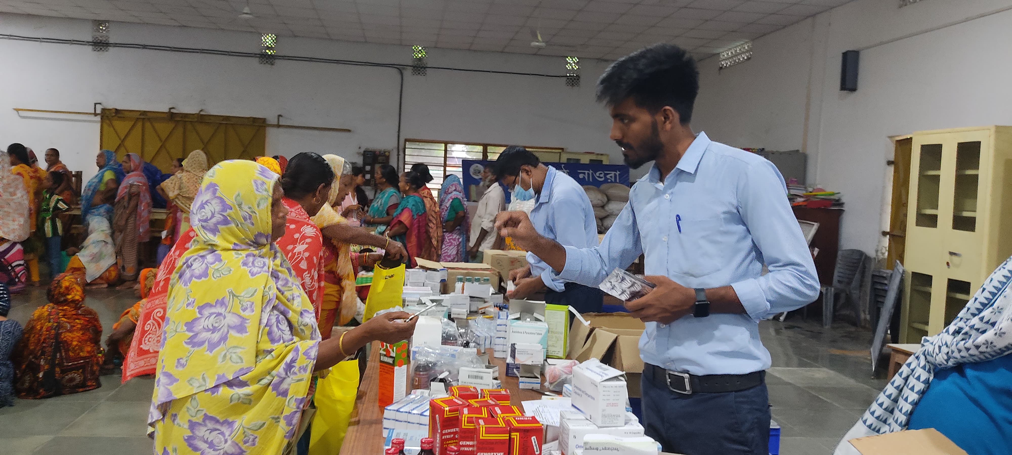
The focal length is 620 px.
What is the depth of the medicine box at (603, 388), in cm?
147.6
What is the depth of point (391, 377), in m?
1.95
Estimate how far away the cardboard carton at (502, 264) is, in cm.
441.8
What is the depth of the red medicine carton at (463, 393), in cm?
162.6
